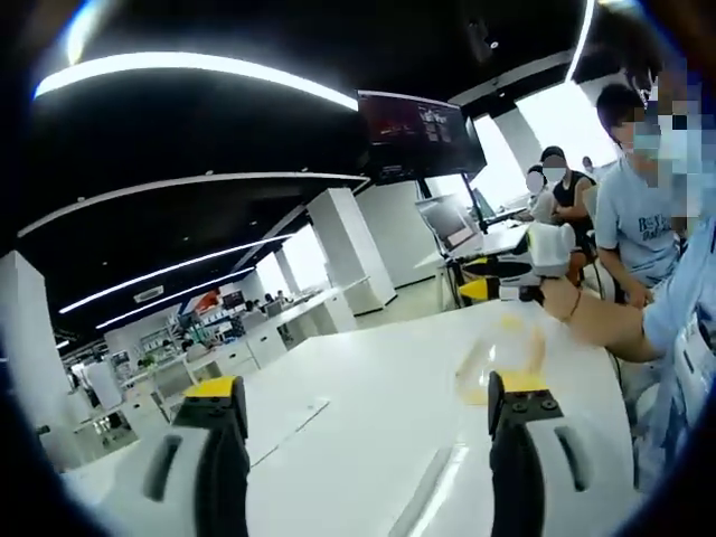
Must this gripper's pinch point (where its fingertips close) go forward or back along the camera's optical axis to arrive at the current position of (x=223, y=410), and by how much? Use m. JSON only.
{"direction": "back", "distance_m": 0.057}

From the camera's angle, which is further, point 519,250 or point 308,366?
point 308,366

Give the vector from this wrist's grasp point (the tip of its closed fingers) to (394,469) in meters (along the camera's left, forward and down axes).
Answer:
(-0.043, 0.103, 0.220)

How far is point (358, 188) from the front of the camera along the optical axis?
17.014ft

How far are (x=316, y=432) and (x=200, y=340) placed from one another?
5115 mm

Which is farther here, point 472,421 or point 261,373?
point 261,373

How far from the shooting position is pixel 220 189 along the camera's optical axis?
2.664m

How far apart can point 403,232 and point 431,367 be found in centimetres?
457.0

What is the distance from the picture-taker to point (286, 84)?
4.311ft

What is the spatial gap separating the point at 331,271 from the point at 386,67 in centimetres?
383.7

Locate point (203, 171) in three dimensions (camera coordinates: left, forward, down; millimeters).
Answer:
(1899, 2147, -1120)

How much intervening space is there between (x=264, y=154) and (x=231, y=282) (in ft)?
12.968

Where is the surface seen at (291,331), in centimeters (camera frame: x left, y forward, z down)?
(117.9, 361.1, 105.2)

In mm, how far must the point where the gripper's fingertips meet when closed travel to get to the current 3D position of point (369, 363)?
544

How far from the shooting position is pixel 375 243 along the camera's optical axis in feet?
17.239

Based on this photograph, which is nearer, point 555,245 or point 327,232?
point 555,245

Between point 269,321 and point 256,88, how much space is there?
3070mm

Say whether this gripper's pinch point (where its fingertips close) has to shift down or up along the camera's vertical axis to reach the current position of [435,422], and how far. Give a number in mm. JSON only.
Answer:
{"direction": "down", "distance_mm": 188}

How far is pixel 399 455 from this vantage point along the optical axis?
25.1 cm

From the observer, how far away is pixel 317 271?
17.929 ft

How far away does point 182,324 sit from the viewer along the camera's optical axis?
397.1cm

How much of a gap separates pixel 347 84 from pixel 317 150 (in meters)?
1.217

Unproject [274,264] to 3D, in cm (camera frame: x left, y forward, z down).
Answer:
(217.2, 546.2, -5.3)

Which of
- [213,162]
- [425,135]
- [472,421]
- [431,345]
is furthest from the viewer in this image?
[213,162]

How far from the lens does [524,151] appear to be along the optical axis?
3.311m

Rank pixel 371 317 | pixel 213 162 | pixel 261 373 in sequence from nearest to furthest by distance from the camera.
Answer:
1. pixel 261 373
2. pixel 213 162
3. pixel 371 317

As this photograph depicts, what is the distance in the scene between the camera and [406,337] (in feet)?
2.266
